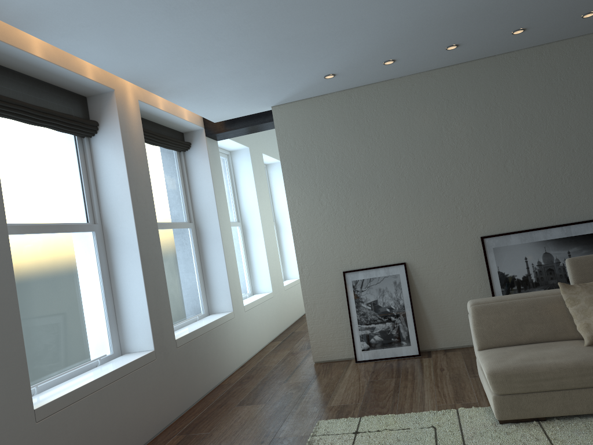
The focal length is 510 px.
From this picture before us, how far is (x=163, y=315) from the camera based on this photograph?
4714mm

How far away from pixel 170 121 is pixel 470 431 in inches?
174

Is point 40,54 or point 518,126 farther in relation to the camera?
point 518,126

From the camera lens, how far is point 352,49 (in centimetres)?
453

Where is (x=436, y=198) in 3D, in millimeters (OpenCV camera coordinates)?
(1510, -260, 5546)

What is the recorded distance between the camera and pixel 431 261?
5.56 metres

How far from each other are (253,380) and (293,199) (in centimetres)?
205

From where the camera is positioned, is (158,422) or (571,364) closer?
(571,364)

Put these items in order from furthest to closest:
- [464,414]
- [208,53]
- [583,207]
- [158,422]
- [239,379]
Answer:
[239,379] > [583,207] > [158,422] > [208,53] > [464,414]

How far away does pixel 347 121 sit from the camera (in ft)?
18.9

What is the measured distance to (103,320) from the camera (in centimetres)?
439

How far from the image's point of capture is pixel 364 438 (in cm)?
349

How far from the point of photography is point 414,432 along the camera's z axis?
3.44 metres

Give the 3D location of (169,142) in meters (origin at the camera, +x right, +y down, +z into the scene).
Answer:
(-1.48, -0.93, 5.98)

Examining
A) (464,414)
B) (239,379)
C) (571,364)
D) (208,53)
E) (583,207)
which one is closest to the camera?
(571,364)

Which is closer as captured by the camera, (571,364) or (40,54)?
(571,364)

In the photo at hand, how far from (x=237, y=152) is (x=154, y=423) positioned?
15.9 ft

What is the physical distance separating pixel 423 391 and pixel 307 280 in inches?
78.7

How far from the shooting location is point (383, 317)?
5575 mm

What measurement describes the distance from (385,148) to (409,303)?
1.71 meters

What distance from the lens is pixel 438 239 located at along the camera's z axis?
554 centimetres

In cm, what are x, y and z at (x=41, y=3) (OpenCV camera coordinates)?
(-146, -126, 294)

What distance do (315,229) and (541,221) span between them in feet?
7.83
